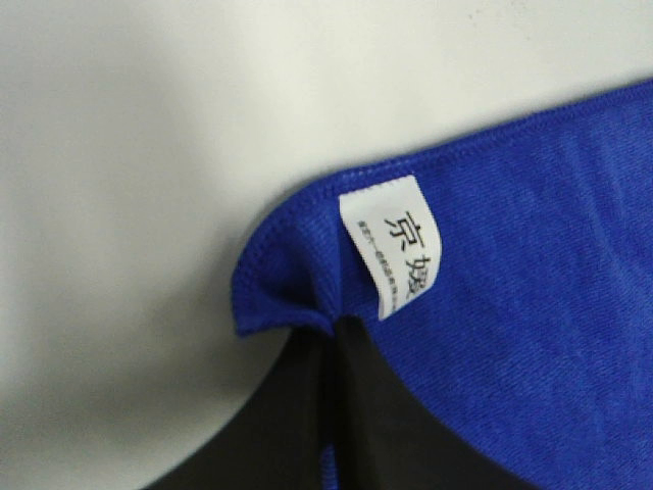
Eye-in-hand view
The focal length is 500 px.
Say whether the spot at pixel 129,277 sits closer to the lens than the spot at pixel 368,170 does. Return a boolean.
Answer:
true
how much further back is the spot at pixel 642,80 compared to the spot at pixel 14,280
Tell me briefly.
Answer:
That's about 8.7 cm.
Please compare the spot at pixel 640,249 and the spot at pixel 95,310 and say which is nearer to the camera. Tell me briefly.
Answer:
The closer one is the spot at pixel 95,310.
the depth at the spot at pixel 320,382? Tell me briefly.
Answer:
It's roughly 9.7 cm from the lens.
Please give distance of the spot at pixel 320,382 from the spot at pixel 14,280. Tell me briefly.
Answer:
Roughly 6.5 cm in a straight line.
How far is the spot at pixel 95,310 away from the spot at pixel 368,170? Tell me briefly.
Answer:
Straight line: 7.3 cm.
